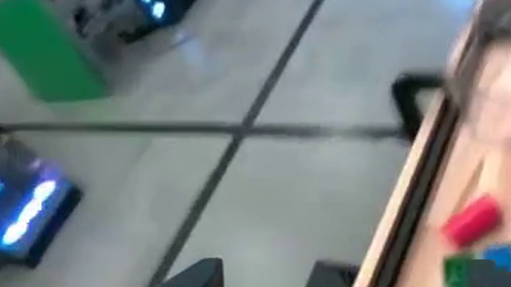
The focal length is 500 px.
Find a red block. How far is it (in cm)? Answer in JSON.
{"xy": [478, 220], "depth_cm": 49.4}
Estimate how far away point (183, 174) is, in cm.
232.8
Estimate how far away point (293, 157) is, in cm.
205.0
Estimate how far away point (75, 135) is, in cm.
308.5
